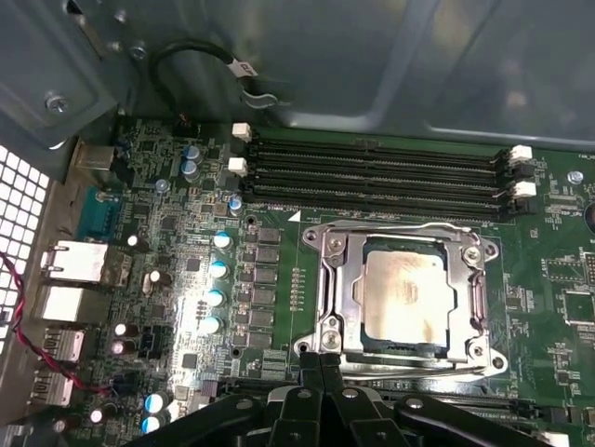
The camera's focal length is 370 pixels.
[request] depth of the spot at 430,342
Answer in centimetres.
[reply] 17 centimetres
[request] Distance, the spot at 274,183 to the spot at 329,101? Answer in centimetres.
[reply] 5 centimetres
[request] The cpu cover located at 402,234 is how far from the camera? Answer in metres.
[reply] 0.19 metres
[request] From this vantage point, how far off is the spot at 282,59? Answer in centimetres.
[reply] 17 centimetres
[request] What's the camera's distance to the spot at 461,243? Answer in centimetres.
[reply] 19 centimetres
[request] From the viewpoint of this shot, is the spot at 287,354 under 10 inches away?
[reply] Yes
